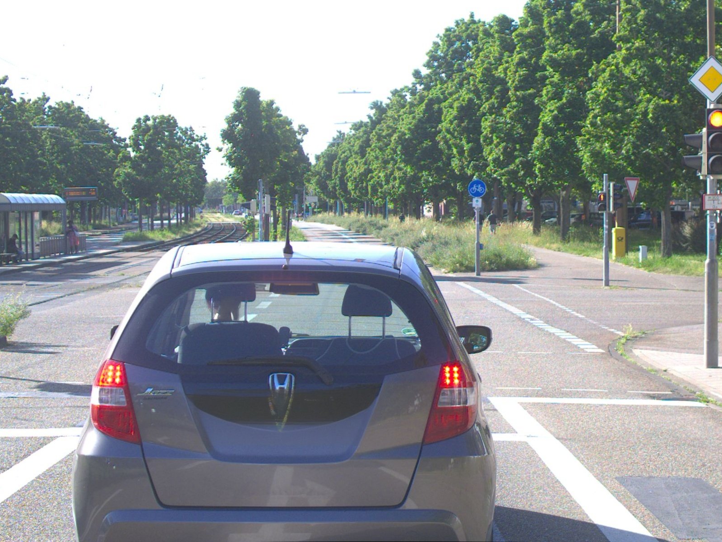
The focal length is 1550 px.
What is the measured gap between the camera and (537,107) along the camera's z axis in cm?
7494

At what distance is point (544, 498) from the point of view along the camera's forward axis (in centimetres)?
943

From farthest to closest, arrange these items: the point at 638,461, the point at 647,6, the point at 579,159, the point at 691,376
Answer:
the point at 579,159 → the point at 647,6 → the point at 691,376 → the point at 638,461

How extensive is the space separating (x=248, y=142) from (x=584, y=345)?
115 feet

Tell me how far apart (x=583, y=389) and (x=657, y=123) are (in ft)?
121

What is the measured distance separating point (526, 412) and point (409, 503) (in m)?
8.67

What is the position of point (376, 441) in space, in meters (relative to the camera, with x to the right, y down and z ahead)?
(0.06, 0.63, 5.72)

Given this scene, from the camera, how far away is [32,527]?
8328 millimetres

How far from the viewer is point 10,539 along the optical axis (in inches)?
314

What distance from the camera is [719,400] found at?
15851 mm

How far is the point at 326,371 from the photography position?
7427mm

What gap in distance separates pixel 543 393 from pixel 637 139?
39846mm

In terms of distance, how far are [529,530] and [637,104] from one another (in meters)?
46.0

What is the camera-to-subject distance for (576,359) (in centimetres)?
2058

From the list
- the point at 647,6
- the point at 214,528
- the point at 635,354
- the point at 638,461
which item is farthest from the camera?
the point at 647,6

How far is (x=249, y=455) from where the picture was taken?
5.77 m

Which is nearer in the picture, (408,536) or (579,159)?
(408,536)

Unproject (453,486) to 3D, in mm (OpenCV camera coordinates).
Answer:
(342, 795, 5733)

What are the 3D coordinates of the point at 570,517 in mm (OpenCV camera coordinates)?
(1201, 1404, 8863)

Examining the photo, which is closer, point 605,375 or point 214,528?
point 214,528

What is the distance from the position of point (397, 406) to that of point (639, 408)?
938 centimetres

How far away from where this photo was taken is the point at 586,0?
3054 inches

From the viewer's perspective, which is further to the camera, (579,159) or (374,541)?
(579,159)
